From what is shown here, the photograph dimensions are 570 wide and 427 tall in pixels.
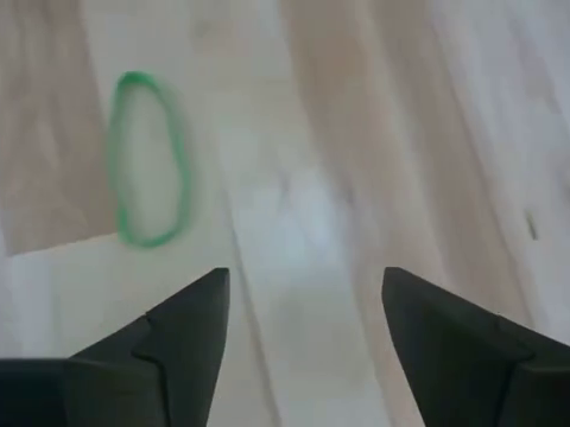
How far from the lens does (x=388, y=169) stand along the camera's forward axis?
0.180 metres

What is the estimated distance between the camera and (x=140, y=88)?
0.547 feet

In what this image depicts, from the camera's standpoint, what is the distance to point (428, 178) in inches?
7.18

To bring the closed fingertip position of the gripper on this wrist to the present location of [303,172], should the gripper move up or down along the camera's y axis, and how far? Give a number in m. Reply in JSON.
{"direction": "up", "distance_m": 0.037}

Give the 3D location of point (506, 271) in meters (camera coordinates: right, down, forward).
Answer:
(0.102, 0.027, 0.181)

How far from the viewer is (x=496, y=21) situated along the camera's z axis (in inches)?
8.02

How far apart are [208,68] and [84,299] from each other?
0.367ft

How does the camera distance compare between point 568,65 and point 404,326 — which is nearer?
point 404,326

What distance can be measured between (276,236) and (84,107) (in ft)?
0.323

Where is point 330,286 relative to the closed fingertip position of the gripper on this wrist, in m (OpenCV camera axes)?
(0.013, 0.012, 0.057)

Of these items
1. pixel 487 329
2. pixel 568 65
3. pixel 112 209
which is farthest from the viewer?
pixel 568 65

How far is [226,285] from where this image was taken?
10.0 centimetres

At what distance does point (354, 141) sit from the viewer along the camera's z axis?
0.179 m

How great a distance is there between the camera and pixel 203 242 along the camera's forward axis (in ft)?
0.527

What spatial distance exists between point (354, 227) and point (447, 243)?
0.044m

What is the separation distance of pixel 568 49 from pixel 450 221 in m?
0.119

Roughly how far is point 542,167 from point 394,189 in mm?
79

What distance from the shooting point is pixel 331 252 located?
0.169 metres

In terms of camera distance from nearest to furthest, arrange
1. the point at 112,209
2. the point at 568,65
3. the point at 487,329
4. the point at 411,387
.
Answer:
the point at 487,329, the point at 411,387, the point at 112,209, the point at 568,65

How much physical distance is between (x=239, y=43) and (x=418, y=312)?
0.476 feet

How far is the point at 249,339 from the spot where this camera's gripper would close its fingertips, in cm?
6.2

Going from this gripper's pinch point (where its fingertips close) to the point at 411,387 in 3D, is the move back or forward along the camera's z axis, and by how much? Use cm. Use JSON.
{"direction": "back", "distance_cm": 1.8}

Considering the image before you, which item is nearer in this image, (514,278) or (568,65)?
(514,278)

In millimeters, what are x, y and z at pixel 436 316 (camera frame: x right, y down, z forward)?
(31, 21, 80)

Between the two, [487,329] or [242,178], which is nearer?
[487,329]

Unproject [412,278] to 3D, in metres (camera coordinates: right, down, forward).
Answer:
(0.032, 0.016, 0.099)

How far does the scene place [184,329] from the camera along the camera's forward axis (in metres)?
0.069
